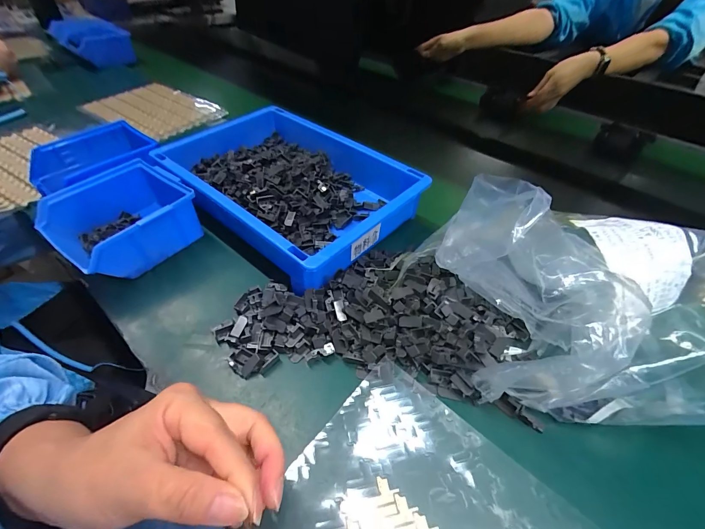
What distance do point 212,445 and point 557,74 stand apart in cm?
81.6

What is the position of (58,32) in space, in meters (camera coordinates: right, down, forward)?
(-0.575, -0.453, 0.652)

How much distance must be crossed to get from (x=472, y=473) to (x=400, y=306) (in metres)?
0.144

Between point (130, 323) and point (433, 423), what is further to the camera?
point (130, 323)

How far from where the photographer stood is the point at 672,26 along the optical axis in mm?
644

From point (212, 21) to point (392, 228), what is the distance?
31.21 inches

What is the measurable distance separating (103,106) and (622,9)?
109.6 centimetres

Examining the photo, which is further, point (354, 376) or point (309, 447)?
point (354, 376)

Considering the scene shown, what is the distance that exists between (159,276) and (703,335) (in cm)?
47.7

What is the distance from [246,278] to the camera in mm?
373

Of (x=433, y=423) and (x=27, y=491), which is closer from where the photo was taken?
(x=27, y=491)

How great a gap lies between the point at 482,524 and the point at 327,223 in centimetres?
31.9

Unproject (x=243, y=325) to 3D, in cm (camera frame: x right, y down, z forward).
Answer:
(-10.6, 5.9, 32.3)

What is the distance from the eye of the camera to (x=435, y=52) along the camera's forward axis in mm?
746

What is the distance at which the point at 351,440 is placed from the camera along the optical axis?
274 millimetres

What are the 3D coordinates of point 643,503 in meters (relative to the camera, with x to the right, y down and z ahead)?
(0.212, 0.174, 0.242)

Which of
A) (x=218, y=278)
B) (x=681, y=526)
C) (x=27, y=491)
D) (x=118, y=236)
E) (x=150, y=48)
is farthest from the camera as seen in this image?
(x=150, y=48)

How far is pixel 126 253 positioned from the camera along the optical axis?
34.0 cm

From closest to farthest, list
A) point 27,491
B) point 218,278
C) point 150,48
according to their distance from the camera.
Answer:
point 27,491, point 218,278, point 150,48

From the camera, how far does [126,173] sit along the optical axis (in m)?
0.399

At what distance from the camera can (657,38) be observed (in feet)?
2.097

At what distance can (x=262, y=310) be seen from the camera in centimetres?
33.7

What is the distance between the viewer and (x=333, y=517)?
0.774ft
